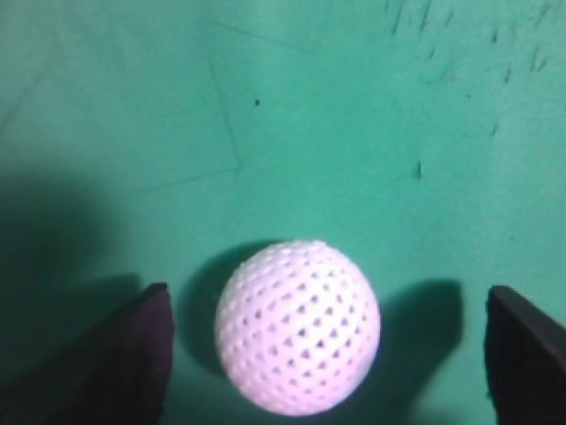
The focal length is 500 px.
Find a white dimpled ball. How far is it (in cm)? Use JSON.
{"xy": [298, 328], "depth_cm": 11.5}
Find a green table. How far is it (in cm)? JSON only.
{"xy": [308, 78], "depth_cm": 13.5}
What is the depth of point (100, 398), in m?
0.070
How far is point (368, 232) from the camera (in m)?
0.141
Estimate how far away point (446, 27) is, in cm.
12.9
